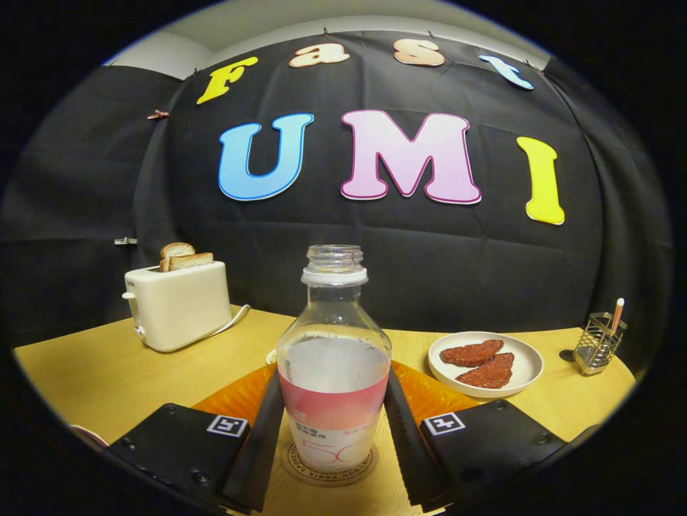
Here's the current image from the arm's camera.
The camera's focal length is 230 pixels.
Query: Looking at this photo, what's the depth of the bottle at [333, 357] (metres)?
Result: Around 0.094 m
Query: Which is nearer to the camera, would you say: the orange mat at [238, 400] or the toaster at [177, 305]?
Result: The orange mat
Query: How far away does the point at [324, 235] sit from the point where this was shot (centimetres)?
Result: Around 55.4 cm
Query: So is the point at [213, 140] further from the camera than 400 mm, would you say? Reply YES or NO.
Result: YES
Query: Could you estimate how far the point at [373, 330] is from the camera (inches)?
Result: Around 4.3 in
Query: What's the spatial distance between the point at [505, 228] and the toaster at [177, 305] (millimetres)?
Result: Around 718 mm
